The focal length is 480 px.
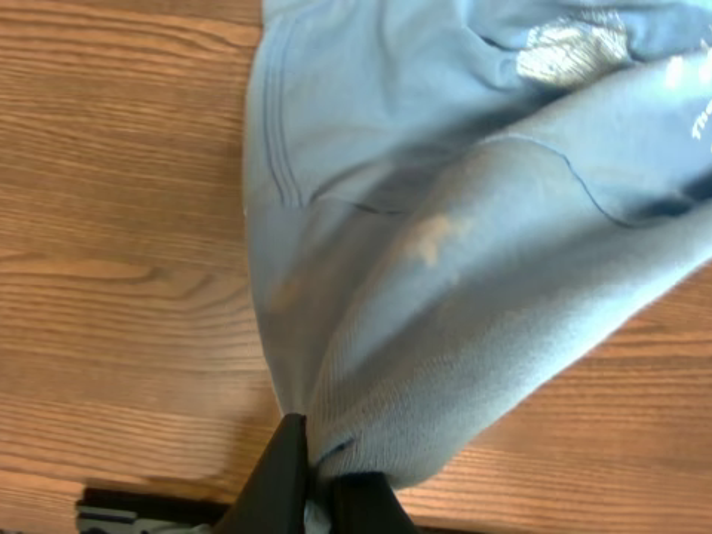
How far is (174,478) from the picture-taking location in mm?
386

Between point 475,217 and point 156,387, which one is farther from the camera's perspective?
point 156,387

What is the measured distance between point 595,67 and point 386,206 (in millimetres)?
148

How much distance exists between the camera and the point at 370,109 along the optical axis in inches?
11.81

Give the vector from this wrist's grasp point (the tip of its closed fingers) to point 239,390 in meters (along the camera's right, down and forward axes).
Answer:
(-0.081, 0.061, 0.267)

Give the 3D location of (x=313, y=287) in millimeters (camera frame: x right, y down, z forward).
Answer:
(-28, 13, 319)

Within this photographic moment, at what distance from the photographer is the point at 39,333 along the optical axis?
13.46 inches

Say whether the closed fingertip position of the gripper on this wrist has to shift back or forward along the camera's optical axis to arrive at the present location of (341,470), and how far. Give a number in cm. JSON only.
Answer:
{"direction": "back", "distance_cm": 2.4}

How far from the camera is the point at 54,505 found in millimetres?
392

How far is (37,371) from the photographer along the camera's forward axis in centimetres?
35.2

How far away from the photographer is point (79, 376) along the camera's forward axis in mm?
354

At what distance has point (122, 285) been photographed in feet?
1.090

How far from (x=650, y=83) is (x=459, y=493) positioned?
32.2cm

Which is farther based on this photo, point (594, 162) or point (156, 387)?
point (156, 387)

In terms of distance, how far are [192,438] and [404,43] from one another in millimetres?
324

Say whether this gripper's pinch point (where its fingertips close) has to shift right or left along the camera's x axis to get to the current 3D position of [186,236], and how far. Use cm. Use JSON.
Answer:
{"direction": "left", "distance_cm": 10.9}

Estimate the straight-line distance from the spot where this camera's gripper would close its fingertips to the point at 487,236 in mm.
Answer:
221

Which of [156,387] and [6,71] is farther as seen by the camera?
[156,387]

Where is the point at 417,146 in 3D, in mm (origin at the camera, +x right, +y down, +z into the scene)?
(38, -76, 307)

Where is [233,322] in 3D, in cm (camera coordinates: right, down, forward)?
(-8.9, 4.0, 34.4)

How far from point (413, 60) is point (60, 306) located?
0.972ft

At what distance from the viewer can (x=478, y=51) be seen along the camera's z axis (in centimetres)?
29.1

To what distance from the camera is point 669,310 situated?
35.1 cm

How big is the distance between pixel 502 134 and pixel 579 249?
0.086 meters

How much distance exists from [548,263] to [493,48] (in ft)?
0.435
